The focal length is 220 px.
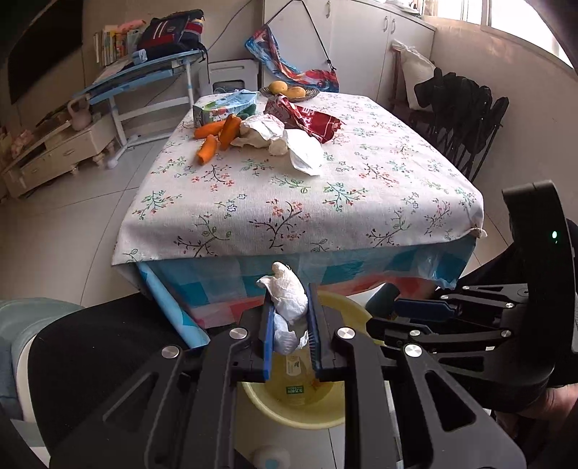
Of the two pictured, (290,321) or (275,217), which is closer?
(290,321)

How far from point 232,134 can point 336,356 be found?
0.284 meters

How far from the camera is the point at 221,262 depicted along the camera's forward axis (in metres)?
0.244

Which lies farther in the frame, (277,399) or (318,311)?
(277,399)

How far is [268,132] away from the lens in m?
0.255

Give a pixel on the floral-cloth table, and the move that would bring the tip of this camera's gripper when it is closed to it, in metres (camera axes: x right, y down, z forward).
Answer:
(324, 201), offset (0.037, -0.068, 0.088)

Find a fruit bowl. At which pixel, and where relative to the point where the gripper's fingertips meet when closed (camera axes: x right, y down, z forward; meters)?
(294, 90), offset (0.017, -0.377, 0.318)

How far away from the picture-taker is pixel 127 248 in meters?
0.189

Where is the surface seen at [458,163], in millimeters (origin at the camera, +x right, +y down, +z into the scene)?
(1011, -420, 979)

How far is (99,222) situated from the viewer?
0.771m

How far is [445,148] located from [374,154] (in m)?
1.215

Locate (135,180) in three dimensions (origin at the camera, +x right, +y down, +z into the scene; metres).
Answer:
(-0.818, -0.293, 0.972)

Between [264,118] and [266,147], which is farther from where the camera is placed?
[266,147]

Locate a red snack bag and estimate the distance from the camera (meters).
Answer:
(307,118), 0.342 meters

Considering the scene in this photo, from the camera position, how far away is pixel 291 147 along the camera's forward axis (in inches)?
9.06

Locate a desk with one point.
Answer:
(145,73)

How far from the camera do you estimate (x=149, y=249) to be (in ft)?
0.656

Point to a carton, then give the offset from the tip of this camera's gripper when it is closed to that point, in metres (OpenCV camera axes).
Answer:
[224, 106], offset (-0.111, -0.259, 0.204)

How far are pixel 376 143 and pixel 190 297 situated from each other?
380 mm

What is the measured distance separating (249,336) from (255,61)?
141.8cm

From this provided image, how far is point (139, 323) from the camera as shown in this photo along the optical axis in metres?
0.184

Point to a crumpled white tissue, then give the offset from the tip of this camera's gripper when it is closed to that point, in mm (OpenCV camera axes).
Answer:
[289,299], offset (1, -5, -32)

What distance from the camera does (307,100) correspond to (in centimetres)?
48.1
